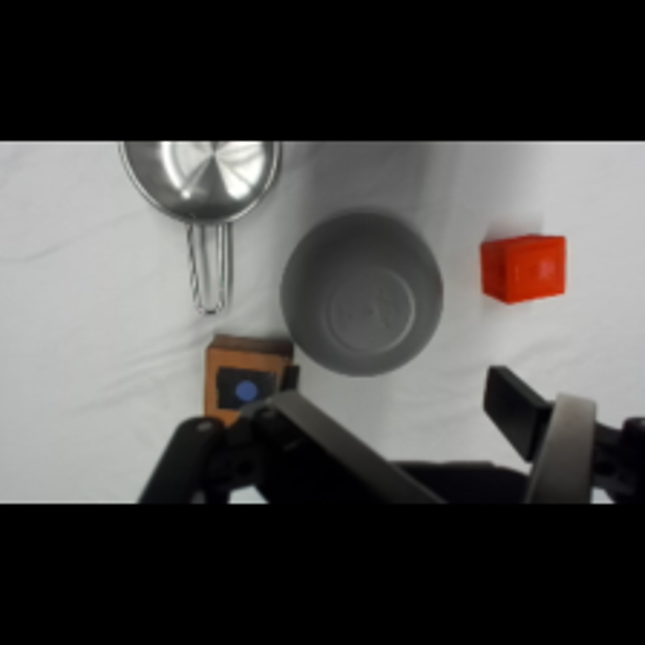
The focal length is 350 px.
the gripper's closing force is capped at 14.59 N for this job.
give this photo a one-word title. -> tabletop
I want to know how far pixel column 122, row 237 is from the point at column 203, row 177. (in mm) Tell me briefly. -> Roughly 108 millimeters in a straight line.
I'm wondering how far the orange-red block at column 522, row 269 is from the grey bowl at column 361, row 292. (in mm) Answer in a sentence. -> That's roughly 162 millimeters.
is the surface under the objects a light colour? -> yes, the surface is white or very pale.
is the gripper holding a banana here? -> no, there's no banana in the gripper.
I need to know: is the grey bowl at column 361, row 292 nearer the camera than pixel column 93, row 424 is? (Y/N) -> Y
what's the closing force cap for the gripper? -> the closing force is capped at 14.59 N.
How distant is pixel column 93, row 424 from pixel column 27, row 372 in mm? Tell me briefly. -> Roughly 92 millimeters in a straight line.
